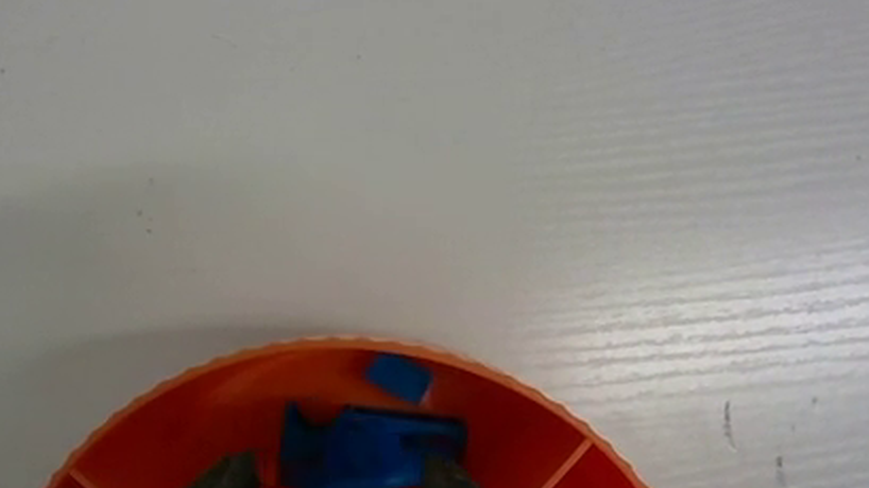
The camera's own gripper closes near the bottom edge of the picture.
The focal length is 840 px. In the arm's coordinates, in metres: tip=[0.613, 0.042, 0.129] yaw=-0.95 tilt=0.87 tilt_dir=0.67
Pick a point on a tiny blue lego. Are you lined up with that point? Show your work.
Tiny blue lego: pixel (368, 450)
Spot straight below the gripper: (355, 446)
Gap right in the image ≈ 0.003 m
Gap up in the image ≈ -0.001 m
Image right, in the arm's axes = (cos(yaw), sin(yaw)) = (cos(-0.95), sin(-0.95)) = (0.582, -0.813)
Image up, in the arm's axes = (-sin(yaw), cos(yaw)) = (0.813, 0.582)
Move = gap right · image right + gap up · image up = 0.003 · (0.582, -0.813) + (-0.001) · (0.813, 0.582) = (0.001, -0.003) m
New position = tip + move = (0.613, 0.042) + (0.001, -0.003) = (0.614, 0.039) m
Length of the move = √(0.001² + (-0.003)²) = 0.003 m
Lined up (within 0.02 m)? 0.003 < 0.02, so yes
